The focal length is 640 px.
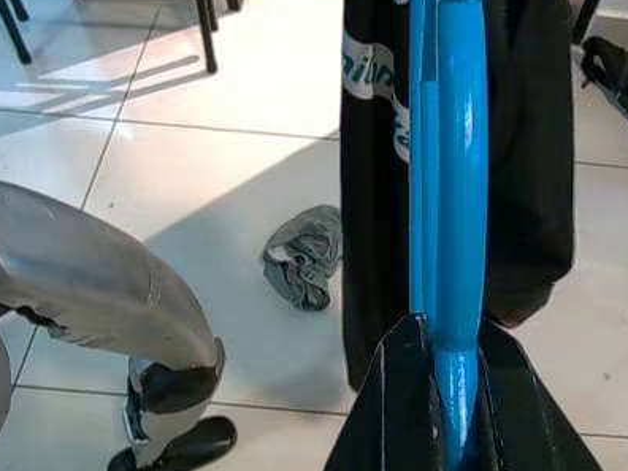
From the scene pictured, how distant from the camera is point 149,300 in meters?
0.54

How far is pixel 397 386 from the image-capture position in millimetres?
80

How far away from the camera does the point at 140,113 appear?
1324 millimetres

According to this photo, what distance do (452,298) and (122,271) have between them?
46.8 cm

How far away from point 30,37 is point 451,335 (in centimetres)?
156.8

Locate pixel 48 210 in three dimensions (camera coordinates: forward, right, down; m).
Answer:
(0.474, -0.186, -0.017)

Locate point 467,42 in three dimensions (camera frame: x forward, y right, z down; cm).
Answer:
(7.3, 1.8, -2.3)

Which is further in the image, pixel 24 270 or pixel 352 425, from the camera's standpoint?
pixel 24 270

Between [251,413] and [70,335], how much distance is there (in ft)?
1.64

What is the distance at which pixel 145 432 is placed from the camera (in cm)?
74.3

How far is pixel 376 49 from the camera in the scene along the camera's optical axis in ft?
0.95

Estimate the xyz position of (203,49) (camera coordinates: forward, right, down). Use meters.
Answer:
(1.405, -0.231, -0.395)

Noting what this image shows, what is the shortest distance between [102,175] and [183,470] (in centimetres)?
59.8

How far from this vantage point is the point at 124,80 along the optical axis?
137.4cm

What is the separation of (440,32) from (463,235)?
0.02 m

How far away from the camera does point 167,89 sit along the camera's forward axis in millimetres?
1353

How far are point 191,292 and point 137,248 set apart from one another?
0.291ft

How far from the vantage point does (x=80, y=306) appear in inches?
19.17

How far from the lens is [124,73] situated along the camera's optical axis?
1.38 m
